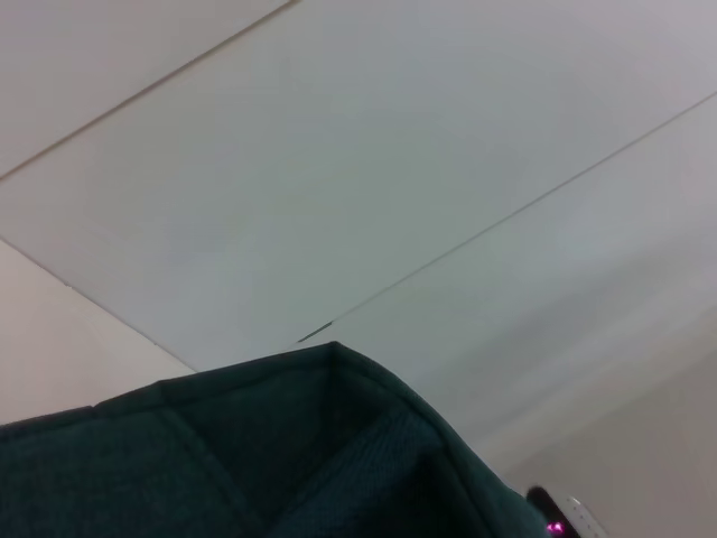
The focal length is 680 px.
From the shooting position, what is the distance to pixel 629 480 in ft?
5.34

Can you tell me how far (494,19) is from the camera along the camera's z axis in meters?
0.51

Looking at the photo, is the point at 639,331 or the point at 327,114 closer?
the point at 327,114

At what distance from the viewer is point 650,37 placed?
0.60 m

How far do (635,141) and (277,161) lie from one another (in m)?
0.41

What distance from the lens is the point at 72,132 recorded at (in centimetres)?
43.2

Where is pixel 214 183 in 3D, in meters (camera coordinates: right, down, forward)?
(-0.103, -0.067, 0.514)

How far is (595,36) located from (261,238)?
324 mm

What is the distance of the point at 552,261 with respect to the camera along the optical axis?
858mm

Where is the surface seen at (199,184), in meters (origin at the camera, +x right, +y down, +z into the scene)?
(-0.113, -0.065, 0.509)

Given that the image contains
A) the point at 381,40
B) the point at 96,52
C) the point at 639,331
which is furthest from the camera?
the point at 639,331

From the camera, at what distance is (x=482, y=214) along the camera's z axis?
0.70 metres

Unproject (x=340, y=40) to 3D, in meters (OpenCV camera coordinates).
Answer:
(-0.008, -0.156, 0.463)

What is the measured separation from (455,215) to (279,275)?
0.615ft

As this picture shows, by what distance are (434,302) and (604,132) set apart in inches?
10.43

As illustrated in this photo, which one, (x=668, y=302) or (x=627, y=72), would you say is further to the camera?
(x=668, y=302)

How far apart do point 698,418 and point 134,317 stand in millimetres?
1464

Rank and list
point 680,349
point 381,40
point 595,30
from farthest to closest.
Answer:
point 680,349 → point 595,30 → point 381,40

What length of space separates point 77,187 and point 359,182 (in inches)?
8.86

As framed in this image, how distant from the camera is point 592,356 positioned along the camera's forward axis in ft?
4.05

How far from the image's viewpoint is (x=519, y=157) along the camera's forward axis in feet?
2.14

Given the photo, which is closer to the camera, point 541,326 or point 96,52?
point 96,52

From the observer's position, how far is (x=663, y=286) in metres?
1.10
